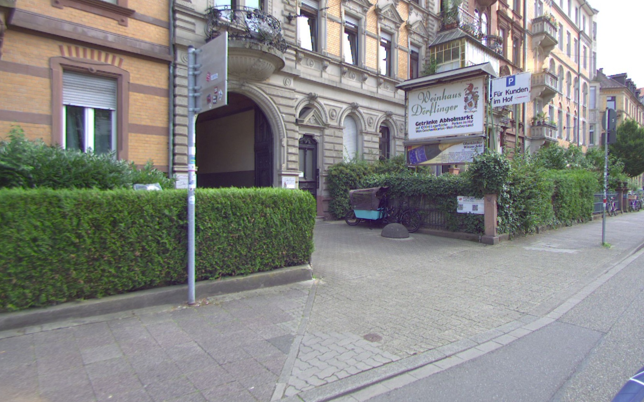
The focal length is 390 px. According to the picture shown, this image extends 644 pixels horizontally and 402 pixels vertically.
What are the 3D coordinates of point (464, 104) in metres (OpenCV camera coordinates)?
(4.05, -2.63, 10.68)

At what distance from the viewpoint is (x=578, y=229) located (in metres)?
12.9

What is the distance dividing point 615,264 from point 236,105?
12223 mm

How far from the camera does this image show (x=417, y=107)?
11.8 m

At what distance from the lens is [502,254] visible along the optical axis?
8.43 m

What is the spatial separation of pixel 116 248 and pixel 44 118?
600cm

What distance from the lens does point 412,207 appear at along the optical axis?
1141 centimetres

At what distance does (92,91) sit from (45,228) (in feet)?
21.6

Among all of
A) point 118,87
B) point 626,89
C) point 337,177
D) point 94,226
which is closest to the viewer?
point 94,226

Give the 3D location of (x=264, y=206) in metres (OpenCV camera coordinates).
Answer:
(-0.81, 0.08, 5.40)

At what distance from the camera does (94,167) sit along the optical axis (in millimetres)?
7738

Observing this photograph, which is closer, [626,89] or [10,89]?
[10,89]

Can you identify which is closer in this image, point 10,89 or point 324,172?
point 10,89

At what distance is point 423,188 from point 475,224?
5.79ft

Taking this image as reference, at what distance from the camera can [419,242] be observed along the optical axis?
967 cm

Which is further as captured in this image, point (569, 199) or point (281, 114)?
point (569, 199)

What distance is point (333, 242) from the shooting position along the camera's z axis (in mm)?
9717

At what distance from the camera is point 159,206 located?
4.52 metres

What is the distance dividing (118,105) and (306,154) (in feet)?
20.3

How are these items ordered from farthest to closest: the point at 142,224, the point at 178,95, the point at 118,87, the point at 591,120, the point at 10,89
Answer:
the point at 591,120 → the point at 178,95 → the point at 118,87 → the point at 10,89 → the point at 142,224

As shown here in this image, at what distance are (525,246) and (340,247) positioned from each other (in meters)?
4.61

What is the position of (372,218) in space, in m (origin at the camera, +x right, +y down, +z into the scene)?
(1.61, 0.52, 12.21)

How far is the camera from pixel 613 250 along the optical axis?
9.14 meters
